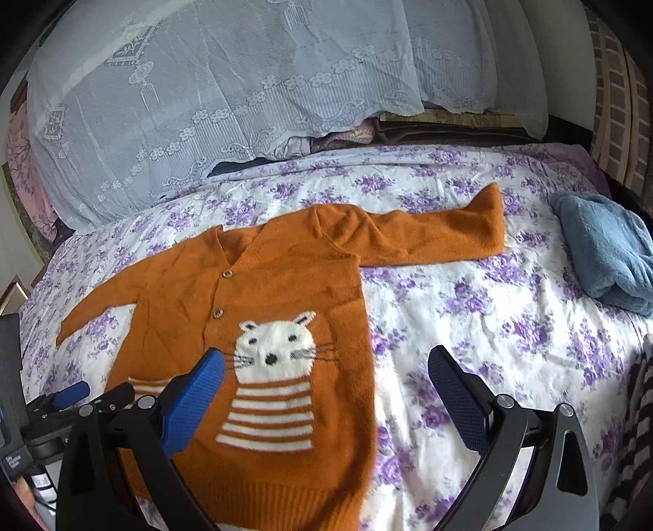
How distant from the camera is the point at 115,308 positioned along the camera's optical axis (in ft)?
0.934

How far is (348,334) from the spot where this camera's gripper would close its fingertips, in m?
0.075

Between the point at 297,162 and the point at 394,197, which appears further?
the point at 297,162

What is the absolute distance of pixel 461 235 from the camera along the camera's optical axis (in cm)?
27.6

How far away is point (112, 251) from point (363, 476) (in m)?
0.660

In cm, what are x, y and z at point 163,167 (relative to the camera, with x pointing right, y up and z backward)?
(-49.3, 32.7, -57.6)

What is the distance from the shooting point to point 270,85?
1.511 ft

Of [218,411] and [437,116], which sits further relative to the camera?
[437,116]

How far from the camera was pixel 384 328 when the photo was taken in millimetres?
213

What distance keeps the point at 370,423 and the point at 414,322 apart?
0.101 metres

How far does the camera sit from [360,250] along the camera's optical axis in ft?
0.931

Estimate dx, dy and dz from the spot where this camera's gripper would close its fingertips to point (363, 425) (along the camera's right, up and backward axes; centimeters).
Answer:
(2.1, -5.8, -1.1)

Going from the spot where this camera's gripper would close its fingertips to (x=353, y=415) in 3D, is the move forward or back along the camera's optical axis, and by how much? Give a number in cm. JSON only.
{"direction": "forward", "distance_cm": 2.0}

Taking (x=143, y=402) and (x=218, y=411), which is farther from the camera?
(x=218, y=411)

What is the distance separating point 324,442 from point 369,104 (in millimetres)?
614

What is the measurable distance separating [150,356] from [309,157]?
46.9 cm

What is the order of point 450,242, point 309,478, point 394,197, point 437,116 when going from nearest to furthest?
1. point 309,478
2. point 450,242
3. point 394,197
4. point 437,116

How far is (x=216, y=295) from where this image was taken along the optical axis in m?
0.261

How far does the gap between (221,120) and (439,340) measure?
0.682 m

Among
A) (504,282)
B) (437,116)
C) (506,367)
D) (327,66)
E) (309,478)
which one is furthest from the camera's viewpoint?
(437,116)

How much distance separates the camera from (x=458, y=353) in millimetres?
175

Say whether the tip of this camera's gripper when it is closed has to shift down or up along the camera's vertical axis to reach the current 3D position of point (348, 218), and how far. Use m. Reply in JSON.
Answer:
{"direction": "up", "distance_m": 0.115}

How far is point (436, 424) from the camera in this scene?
0.140m

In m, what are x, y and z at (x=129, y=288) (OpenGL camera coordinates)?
(-0.319, -0.018, -0.309)

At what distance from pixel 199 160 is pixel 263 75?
296 millimetres

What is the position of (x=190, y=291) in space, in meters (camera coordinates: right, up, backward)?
(-0.168, -0.017, -0.274)

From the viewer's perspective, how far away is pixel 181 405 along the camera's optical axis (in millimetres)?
68
